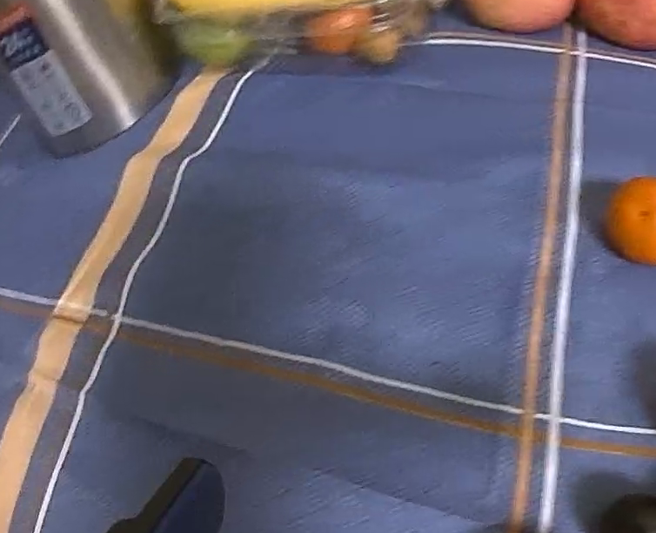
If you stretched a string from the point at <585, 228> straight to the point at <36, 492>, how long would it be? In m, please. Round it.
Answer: 0.28 m
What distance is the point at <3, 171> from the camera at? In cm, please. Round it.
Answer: 36 cm
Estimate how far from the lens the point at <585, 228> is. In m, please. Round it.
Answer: 0.21 m
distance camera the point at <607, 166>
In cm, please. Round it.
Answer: 23 cm
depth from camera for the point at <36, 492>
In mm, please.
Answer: 206 mm
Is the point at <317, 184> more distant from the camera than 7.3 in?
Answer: yep
